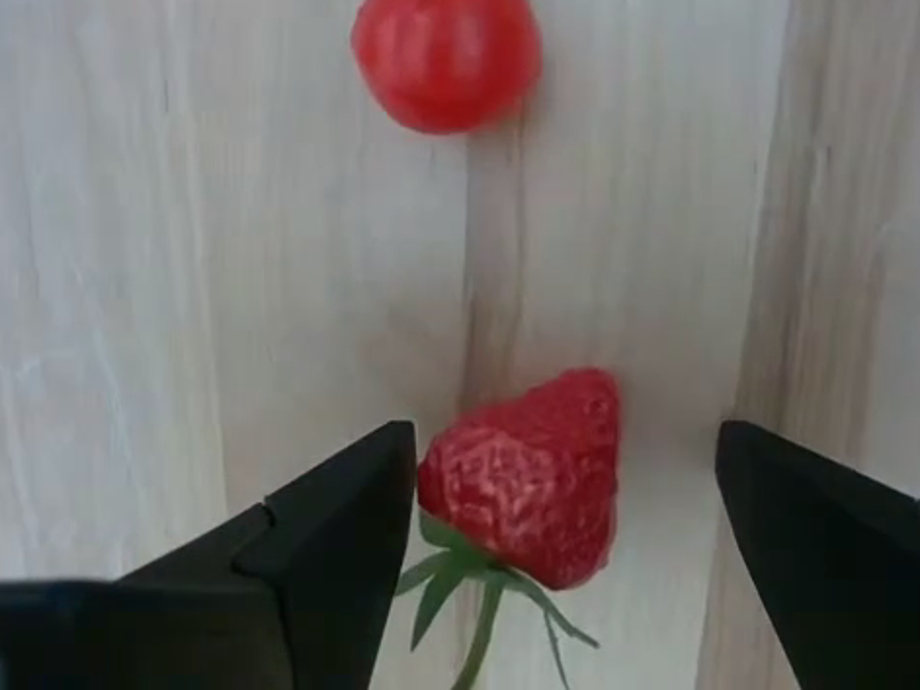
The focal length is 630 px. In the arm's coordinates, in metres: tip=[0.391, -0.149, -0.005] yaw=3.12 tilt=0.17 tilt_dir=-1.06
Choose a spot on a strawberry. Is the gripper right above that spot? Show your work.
Strawberry: at (518, 468)
Where the gripper would land: (575, 454)
Offset right in the image ~ -0.008 m
Offset up in the image ~ 0.009 m (as if seen from straight overhead; perspective puts the point's pixel below the landing spot)
Image right, in the arm's axes = (cos(yaw), sin(yaw)) = (cos(3.12), sin(3.12)) = (-1.000, 0.022)
Image up, in the arm's axes = (-sin(yaw), cos(yaw)) = (-0.022, -1.000)
Move = offset right * image right + offset up * image up = -0.008 * (-1.000, 0.022) + 0.009 * (-0.022, -1.000) = (0.008, -0.009) m
Target = tip + move = (0.391, -0.149) + (0.008, -0.009) = (0.399, -0.158) m
Length of the move = sqrt(0.008**2 + (-0.009)**2) = 0.012 m
Lined up (within 0.02 m)? 0.012 < 0.02, so yes
